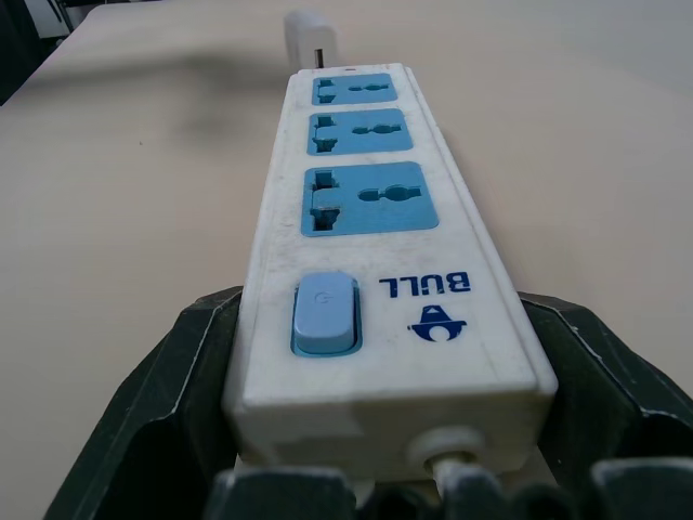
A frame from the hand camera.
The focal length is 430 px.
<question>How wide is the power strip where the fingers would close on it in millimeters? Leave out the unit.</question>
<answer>53</answer>
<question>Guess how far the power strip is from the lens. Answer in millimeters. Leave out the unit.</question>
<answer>70</answer>
